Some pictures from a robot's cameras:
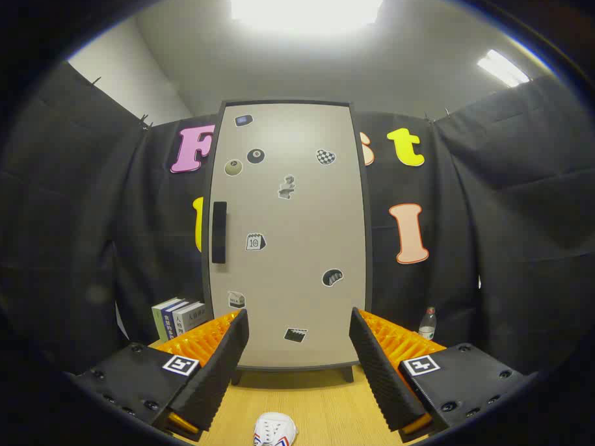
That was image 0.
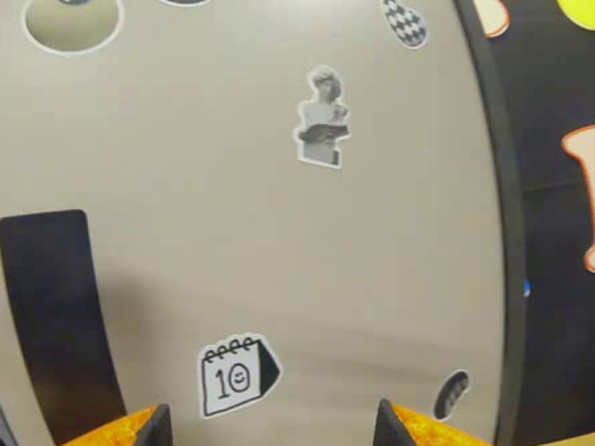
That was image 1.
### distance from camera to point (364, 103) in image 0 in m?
Around 1.351 metres.

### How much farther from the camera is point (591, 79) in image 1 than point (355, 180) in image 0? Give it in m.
0.207 metres.

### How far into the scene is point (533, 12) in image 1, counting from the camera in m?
Around 0.729 metres.

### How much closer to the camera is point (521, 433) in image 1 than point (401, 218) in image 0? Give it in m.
0.204 metres.

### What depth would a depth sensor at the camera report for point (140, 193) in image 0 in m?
Around 0.880 metres.

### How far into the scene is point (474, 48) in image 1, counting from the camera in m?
Around 0.338 metres.

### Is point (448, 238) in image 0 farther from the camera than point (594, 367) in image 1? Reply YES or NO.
YES.

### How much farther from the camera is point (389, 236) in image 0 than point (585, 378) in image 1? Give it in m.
0.239 metres.

